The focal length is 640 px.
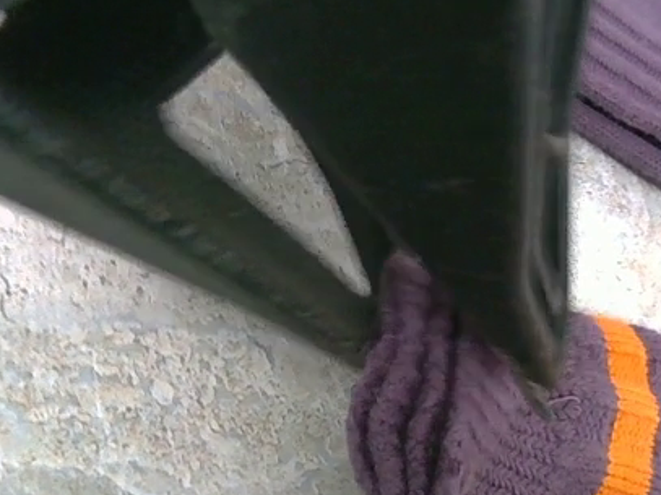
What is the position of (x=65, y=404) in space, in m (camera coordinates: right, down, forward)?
(-0.044, 0.027, 0.109)

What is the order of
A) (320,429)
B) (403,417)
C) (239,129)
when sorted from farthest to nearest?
(239,129), (320,429), (403,417)

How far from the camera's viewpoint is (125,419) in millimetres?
109

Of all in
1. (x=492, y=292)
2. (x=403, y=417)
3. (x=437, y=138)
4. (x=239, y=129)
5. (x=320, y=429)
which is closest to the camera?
(x=437, y=138)

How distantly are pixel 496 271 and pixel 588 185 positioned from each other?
10.7 cm

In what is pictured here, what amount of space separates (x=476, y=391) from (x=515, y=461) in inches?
0.74

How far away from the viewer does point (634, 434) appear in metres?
0.106

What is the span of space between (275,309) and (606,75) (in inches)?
4.47

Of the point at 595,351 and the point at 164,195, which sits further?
the point at 595,351

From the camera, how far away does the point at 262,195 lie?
0.135 metres

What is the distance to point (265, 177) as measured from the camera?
137 mm

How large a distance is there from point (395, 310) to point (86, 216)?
48 mm

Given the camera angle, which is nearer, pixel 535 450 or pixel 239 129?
pixel 535 450

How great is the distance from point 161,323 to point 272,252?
0.043 m

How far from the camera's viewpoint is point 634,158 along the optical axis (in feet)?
0.501

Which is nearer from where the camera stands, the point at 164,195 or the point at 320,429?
the point at 164,195

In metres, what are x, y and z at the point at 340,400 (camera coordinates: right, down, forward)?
(0.002, 0.028, 0.117)

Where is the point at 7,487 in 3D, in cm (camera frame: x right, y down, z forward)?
(-5.1, 3.8, 10.2)

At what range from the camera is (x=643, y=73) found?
0.157 metres

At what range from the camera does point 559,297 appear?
0.230 ft

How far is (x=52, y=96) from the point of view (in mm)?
62

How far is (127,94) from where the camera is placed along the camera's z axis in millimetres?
70

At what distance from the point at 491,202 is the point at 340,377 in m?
0.076
